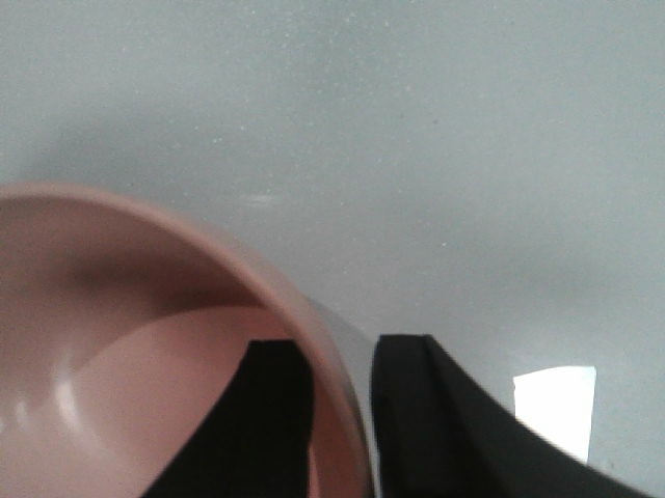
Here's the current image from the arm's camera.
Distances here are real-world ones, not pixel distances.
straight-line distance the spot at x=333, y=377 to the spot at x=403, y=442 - 65mm
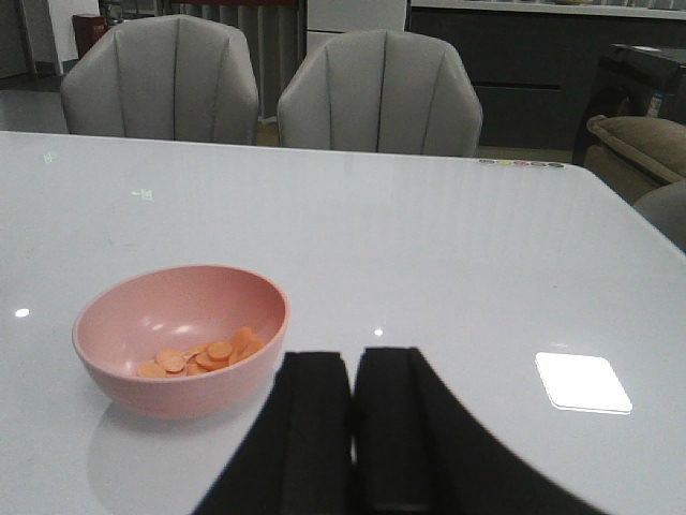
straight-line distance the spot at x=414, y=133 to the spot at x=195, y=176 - 693mm
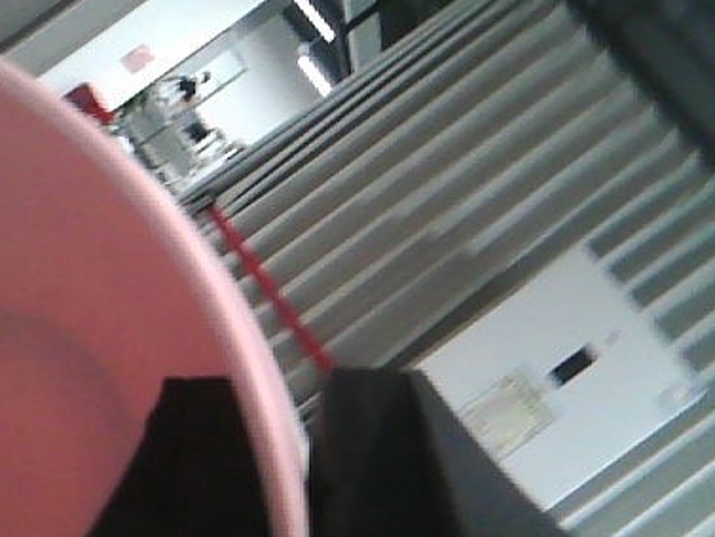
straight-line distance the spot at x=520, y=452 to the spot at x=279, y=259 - 1367mm
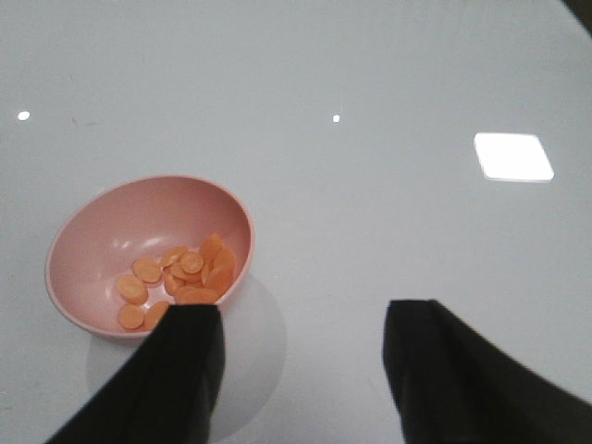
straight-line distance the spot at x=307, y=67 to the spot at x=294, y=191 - 217mm
